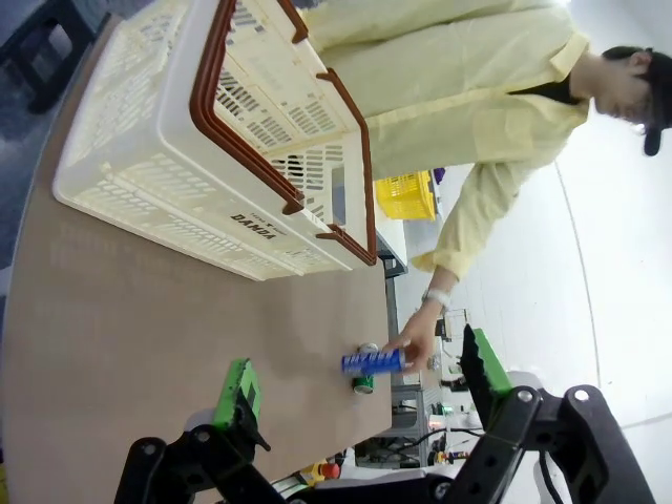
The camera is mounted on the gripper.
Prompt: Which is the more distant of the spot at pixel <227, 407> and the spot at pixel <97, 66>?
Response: The spot at pixel <97, 66> is more distant.

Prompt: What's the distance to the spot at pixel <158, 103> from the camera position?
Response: Somewhere near 0.2 meters.

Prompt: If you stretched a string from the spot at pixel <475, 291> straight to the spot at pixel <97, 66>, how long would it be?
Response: About 4.5 meters.

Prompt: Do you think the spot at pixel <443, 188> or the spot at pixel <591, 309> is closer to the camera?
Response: It looks like the spot at pixel <591, 309> is nearer.

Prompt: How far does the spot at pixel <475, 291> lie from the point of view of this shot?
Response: Maybe 4.3 meters.

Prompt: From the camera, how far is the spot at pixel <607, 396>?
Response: Somewhere near 3.3 meters.

